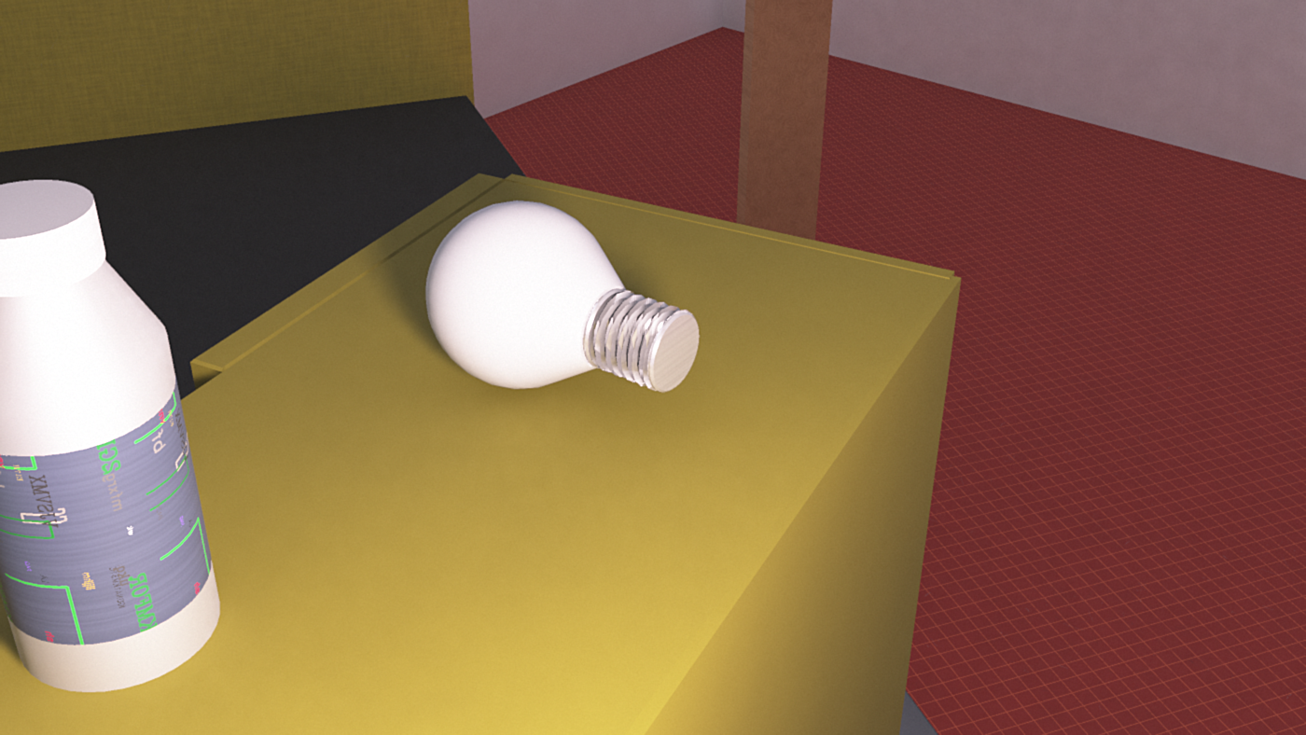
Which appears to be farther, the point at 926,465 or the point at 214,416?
the point at 926,465

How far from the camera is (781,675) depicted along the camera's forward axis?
42.9 cm

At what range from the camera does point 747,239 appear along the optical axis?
0.552 m

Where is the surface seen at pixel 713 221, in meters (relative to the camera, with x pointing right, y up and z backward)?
(0.024, 0.058, -0.564)

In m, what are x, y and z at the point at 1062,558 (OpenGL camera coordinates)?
(0.655, -0.305, -2.273)

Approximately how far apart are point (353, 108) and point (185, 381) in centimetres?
72.4

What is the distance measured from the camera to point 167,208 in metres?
1.707

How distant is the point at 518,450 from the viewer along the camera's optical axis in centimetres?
42.7

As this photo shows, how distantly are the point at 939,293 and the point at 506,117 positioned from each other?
11.383ft

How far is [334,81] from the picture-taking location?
1962 mm

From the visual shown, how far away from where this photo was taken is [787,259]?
53.7 centimetres

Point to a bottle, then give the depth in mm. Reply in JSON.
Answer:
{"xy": [91, 460], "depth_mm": 309}

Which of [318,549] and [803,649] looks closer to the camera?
[318,549]

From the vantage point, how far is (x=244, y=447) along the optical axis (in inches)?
16.85

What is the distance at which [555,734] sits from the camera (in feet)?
1.079

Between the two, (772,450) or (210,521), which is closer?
(210,521)

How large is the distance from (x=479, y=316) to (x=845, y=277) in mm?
161

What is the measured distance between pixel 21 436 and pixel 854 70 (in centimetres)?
410.0
